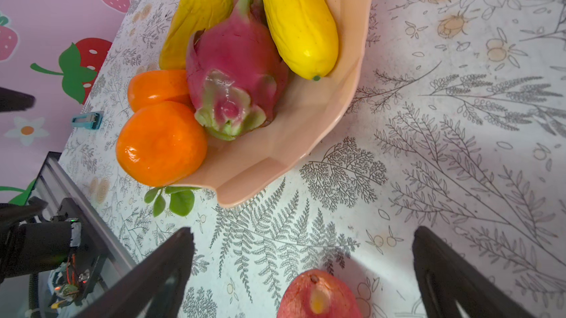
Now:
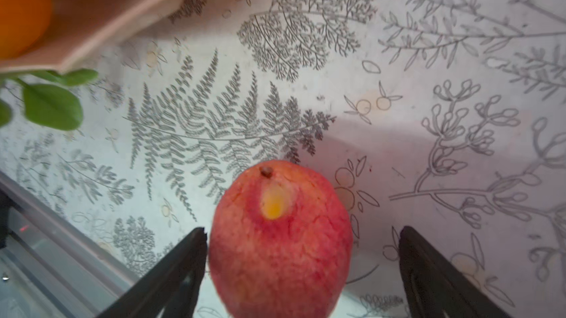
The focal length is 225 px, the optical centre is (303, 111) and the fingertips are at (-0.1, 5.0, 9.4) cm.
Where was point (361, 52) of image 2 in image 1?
[378, 203]
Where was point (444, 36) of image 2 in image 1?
[429, 206]
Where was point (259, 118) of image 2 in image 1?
[308, 231]
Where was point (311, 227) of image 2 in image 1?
out of view
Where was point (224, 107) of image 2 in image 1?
[285, 218]
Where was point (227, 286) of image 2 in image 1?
out of view
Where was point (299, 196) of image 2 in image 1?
[333, 301]
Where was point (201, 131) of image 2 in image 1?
[266, 231]
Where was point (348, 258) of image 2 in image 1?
out of view
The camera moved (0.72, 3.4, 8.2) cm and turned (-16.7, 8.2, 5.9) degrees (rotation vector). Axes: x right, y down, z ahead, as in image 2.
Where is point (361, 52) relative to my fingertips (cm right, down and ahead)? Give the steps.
Match in image 1: (378, 203)
Lens distortion: small, but non-square pixels can throw off triangulation
Depth by eye: about 10.7 cm
Right of the camera: about 2.8 cm
Down from the camera: about -2.6 cm
Offset = (right, down, depth) - fingertips = (2.8, -2.6, 10.7) - (-0.1, 5.0, 9.4) = (2.9, -7.6, 1.3) cm
Between the fingers? no
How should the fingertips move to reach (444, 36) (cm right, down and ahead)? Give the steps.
Match in image 1: (429, 206)
Lens distortion: small, but non-square pixels can throw off triangulation
Depth by eye: about 9.4 cm
Right of the camera: about 5.9 cm
Down from the camera: about -2.9 cm
Offset = (right, down, depth) - fingertips = (5.9, -2.9, 9.4) - (-0.1, 5.0, 9.4) = (6.0, -7.9, 0.0) cm
Between the fingers? no
